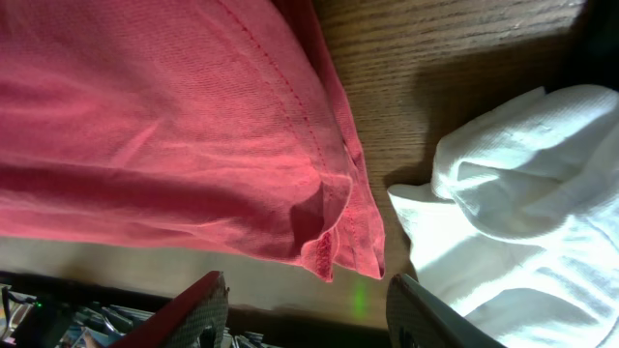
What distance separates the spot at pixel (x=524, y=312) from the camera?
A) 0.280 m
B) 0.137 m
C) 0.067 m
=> B) 0.137 m
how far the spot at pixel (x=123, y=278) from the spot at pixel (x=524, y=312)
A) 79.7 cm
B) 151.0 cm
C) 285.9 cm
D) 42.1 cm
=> D) 42.1 cm
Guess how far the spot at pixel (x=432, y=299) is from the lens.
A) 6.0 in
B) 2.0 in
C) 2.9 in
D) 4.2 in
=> C) 2.9 in
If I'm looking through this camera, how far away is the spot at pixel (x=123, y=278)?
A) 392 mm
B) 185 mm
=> A) 392 mm
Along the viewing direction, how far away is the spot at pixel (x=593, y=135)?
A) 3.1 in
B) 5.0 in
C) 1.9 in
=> A) 3.1 in
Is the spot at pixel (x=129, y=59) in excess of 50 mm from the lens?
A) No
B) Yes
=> B) Yes
